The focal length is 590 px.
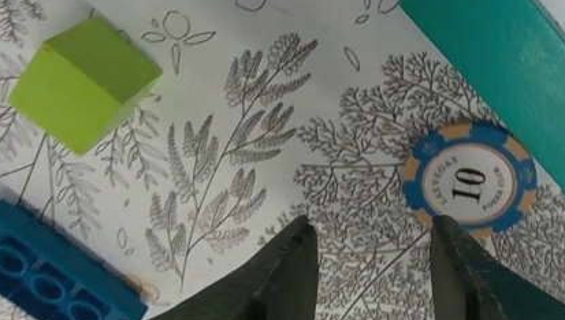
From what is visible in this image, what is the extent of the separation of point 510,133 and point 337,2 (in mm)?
62

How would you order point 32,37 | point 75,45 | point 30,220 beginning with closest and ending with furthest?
point 75,45, point 32,37, point 30,220

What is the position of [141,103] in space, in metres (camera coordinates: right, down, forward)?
(-0.043, -0.018, 0.192)

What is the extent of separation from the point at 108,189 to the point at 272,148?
63mm

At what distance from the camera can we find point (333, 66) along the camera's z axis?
0.17m

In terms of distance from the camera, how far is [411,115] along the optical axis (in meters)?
0.17

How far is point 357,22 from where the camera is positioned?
16.0cm

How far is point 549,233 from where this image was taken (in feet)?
0.58

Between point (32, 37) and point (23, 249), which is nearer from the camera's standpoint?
point (32, 37)

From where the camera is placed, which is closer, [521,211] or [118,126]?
[521,211]

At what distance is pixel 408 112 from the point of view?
0.17 metres

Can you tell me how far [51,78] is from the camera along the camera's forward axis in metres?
0.16

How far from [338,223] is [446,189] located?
0.04 meters

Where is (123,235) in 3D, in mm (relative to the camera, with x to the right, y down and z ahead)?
(-55, 27, 221)

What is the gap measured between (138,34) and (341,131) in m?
0.07

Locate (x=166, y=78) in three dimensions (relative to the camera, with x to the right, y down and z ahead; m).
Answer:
(-0.034, -0.025, 0.185)

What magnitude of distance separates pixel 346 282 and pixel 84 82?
0.11 meters

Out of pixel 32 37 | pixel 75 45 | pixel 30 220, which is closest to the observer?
pixel 75 45

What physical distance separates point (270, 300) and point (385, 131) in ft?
0.30

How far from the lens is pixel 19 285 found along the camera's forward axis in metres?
0.23

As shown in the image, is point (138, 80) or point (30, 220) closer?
point (138, 80)

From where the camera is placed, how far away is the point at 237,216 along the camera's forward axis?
204 mm

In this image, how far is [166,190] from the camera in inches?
8.11
